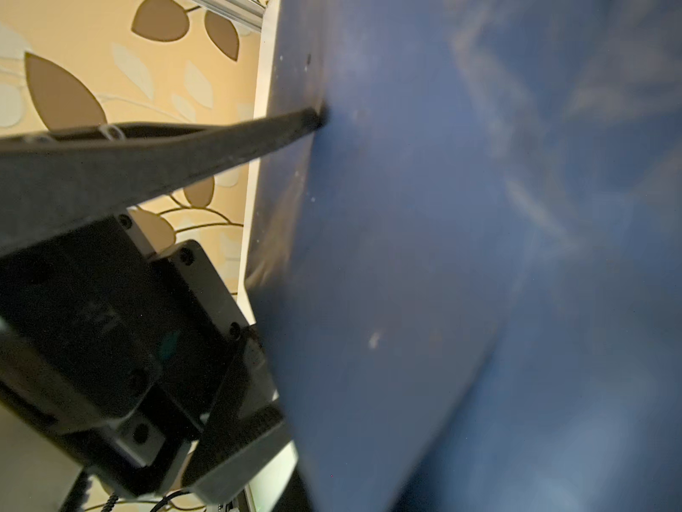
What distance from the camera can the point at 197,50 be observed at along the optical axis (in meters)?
0.585

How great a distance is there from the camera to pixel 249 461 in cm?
10.2

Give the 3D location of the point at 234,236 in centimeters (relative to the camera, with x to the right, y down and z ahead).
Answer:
(-23.7, -4.3, 65.4)

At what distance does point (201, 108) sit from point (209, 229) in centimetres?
23.3

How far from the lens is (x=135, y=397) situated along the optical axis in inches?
3.74

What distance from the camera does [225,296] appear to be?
13.9 centimetres

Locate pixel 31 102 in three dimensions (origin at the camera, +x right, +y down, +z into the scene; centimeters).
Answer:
(-50.7, -23.5, 48.7)

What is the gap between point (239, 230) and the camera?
2.154 feet

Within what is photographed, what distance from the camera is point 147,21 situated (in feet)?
1.782

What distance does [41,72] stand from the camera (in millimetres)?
488

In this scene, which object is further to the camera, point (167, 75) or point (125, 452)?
point (167, 75)

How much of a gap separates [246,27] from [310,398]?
30.32 inches

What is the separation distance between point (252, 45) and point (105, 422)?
0.731 meters

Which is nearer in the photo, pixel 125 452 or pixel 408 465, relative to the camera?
pixel 408 465

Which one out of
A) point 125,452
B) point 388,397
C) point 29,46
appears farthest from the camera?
point 29,46

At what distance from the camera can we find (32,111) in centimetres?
48.8

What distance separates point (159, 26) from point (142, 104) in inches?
5.61

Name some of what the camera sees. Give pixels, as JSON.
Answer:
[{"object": "paper", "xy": [512, 265]}]
